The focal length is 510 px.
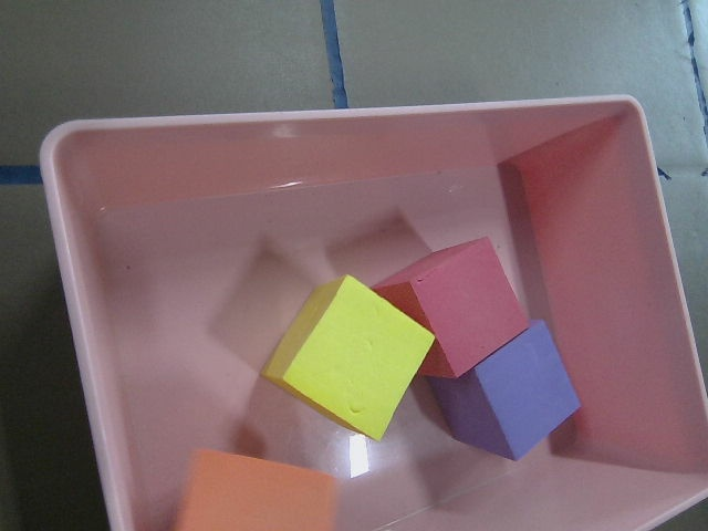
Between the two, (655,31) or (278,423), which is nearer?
(278,423)

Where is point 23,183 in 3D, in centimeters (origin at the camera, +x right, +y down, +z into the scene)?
(-17.3, -4.5, 26.8)

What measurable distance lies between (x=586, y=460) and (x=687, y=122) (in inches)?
13.83

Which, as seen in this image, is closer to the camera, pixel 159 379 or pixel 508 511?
pixel 159 379

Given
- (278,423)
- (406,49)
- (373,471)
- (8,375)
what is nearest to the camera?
(8,375)

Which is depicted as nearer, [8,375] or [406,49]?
[8,375]

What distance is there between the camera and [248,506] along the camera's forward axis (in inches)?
8.75

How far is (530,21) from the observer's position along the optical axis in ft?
1.42

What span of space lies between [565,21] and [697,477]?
372 millimetres

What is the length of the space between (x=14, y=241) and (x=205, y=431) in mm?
141

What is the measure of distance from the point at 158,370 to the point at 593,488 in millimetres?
277

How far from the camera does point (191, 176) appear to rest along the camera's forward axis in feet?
0.87

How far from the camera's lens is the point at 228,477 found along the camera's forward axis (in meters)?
0.22

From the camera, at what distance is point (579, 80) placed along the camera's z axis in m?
0.45

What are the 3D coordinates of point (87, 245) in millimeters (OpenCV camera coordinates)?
(-120, -11, 232)

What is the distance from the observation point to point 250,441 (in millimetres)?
298

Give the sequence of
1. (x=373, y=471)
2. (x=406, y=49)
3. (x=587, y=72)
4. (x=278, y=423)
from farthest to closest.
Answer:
(x=587, y=72), (x=406, y=49), (x=373, y=471), (x=278, y=423)

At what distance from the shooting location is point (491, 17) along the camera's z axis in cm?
41.6

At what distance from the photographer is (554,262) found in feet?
1.29

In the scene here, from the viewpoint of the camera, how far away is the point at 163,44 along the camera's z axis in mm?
307

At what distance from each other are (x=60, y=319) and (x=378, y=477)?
20.8 cm

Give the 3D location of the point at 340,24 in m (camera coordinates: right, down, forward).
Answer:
(-0.010, -0.170, 0.358)

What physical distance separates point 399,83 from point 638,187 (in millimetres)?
175
